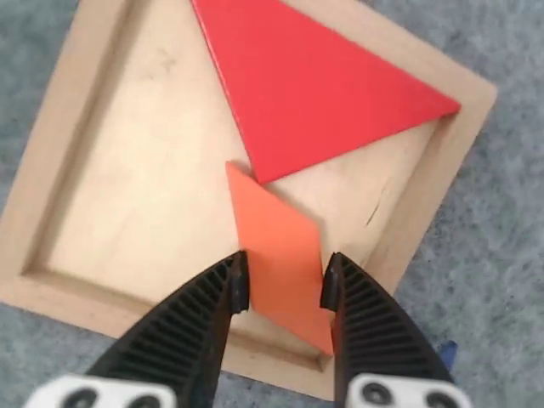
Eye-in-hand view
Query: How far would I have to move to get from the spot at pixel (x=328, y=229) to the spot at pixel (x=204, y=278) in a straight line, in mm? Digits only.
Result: 48
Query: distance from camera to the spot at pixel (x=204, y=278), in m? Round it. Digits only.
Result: 0.11
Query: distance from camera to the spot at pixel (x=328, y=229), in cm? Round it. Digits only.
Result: 13
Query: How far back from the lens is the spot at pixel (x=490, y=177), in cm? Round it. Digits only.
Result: 14
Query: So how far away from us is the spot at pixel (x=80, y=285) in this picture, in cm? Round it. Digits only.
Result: 12
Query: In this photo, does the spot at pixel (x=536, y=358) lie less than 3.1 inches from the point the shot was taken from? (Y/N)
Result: N.
